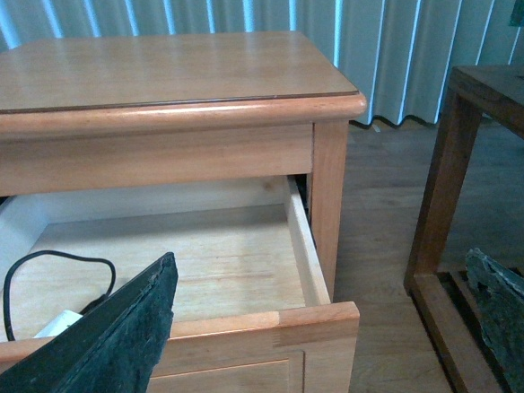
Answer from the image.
<question>30 cm forward along the gripper axis — would that still leave it short of the open drawer at (x=301, y=241)? Return a boolean.</question>
<answer>False</answer>
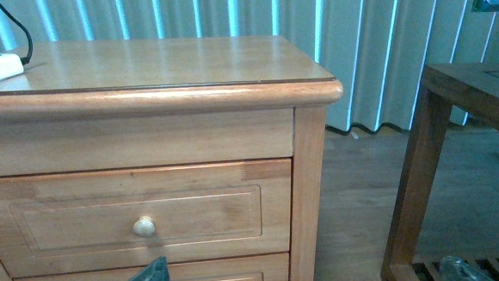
<question>50 cm forward along the gripper axis — would that still leave it short of the charger at (x=6, y=66)? Return a boolean.</question>
<answer>False</answer>
